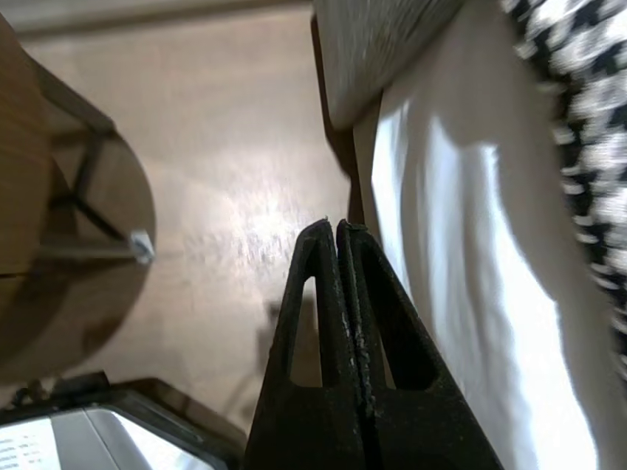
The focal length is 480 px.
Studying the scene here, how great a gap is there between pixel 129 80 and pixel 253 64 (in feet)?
0.687

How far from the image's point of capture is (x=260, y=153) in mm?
780

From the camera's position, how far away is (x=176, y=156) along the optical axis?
2.521ft

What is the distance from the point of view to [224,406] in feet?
2.413

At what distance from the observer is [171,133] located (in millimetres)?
772

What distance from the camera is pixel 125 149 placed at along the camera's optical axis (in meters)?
0.765

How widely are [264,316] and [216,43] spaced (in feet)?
1.507

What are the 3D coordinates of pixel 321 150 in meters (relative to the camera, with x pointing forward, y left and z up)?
(0.783, -0.011, 0.138)

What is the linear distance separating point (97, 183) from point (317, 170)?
36.0cm

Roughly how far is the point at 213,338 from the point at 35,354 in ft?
0.954

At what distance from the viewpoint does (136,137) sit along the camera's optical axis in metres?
0.768

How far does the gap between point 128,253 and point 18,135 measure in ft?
1.383

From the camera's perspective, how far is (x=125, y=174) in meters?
0.759

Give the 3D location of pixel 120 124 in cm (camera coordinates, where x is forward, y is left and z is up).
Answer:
(77.3, 32.2, 18.5)

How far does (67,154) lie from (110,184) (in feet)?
0.303

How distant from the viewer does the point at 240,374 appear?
742mm

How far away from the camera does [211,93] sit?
2.569 ft

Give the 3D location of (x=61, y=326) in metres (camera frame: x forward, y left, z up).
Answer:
(0.725, 0.402, -0.146)
